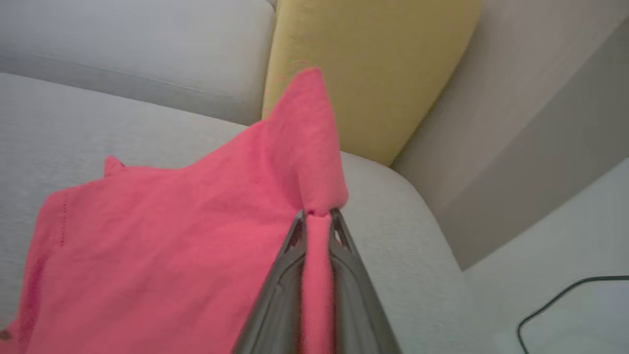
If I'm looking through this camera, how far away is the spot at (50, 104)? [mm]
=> 257 mm.
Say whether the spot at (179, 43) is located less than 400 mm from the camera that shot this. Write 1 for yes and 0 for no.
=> 0
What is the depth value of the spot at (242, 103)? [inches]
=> 20.0 in.
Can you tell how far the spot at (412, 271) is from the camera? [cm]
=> 27.0 cm.
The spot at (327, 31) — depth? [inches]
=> 14.0 in.
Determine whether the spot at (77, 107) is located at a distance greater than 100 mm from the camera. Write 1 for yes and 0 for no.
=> 1
